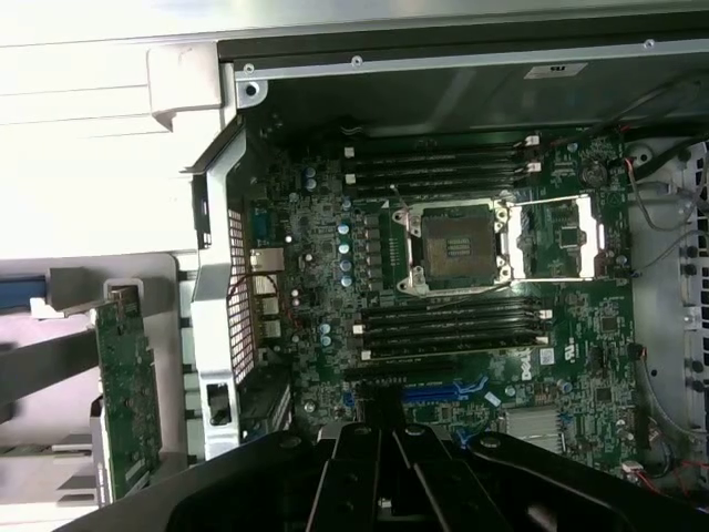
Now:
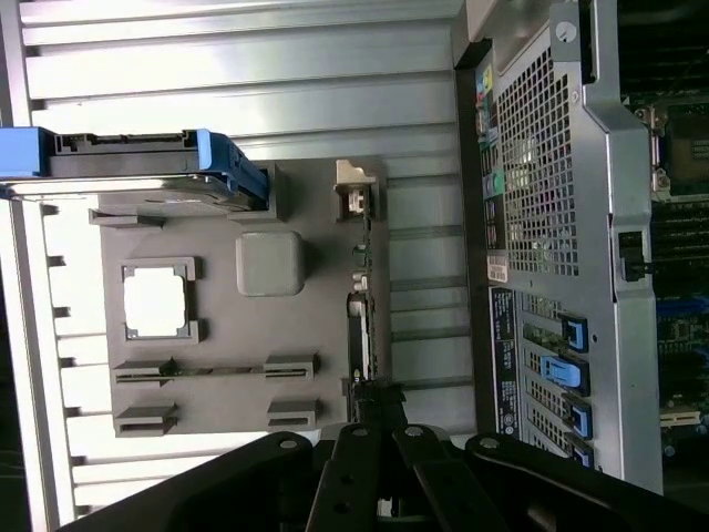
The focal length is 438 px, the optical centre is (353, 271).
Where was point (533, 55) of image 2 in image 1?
hidden
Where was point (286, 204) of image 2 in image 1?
[81, 298]
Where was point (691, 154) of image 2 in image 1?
[447, 252]
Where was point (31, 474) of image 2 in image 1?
out of view
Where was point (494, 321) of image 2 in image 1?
hidden
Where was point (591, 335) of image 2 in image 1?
hidden
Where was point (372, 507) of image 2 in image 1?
on the gripper
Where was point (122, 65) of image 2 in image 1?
out of view
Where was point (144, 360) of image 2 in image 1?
out of view
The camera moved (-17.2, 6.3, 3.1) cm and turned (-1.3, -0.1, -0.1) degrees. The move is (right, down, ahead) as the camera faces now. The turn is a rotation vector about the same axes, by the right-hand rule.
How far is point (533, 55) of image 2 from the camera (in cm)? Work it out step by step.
Same point in image 1: hidden, so can't triangulate
Depth ≈ 22.2 cm
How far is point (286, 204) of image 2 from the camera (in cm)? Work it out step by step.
Same point in image 1: (81, 298)
Lens distortion: small
Corrected for the turn = (81, 298) rotated by (1.3, 0.1, 0.1) degrees = (82, 288)
Disparity in x = 82 - 286 = -204 px
Pixels from centre = 82 - 353 = -271 px
Depth = (focal length · move right - pixels from centre · move ahead) / disparity = (438 · (-17.2) - (-271) · 3.1) / (-204) = (-7533.6 - (-840.1)) / (-204) = -6693.5 / (-204) = 32.8 cm
